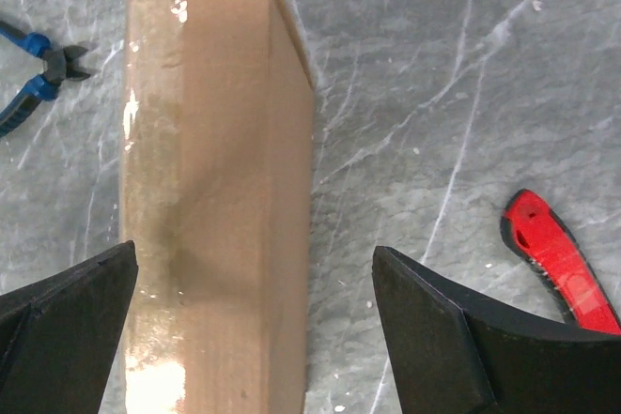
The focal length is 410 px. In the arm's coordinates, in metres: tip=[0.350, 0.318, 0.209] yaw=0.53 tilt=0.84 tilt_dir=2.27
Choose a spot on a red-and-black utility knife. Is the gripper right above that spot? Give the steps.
Red-and-black utility knife: at (535, 234)
Spot straight below the gripper: (262, 249)
Error right in the picture ≈ 0.168 m
Error up in the picture ≈ -0.009 m (measured in the arm's xy plane; from this camera angle, the point appears above the landing spot)
Picture right, in the arm's axes = (cos(yaw), sin(yaw)) = (cos(0.53), sin(0.53)) = (0.863, 0.506)
Picture up, in the arm's axes = (-sin(yaw), cos(yaw)) = (-0.506, 0.863)
Move = error right · picture right + error up · picture up = 0.168 · (0.863, 0.506) + (-0.009) · (-0.506, 0.863) = (0.150, 0.077) m
Goal = tip + move = (0.350, 0.318) + (0.150, 0.077) = (0.500, 0.395) m
Distance to move = √(0.150² + 0.077²) = 0.169 m
Lined up (within 0.02 m)? 0.169 ≥ 0.02, so no
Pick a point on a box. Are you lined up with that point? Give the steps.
Box: at (217, 132)
Spot straight below the gripper: (262, 249)
Error right in the picture ≈ -0.017 m
Error up in the picture ≈ 0.046 m
Picture right, in the arm's axes = (cos(yaw), sin(yaw)) = (cos(0.53), sin(0.53)) = (0.863, 0.506)
Picture up, in the arm's axes = (-sin(yaw), cos(yaw)) = (-0.506, 0.863)
Move = error right · picture right + error up · picture up = -0.017 · (0.863, 0.506) + 0.046 · (-0.506, 0.863) = (-0.038, 0.031) m
Goal = tip + move = (0.350, 0.318) + (-0.038, 0.031) = (0.312, 0.349) m
Distance to move = √((-0.038)² + 0.031²) = 0.049 m
Lined up (within 0.02 m)? 0.049 ≥ 0.02, so no
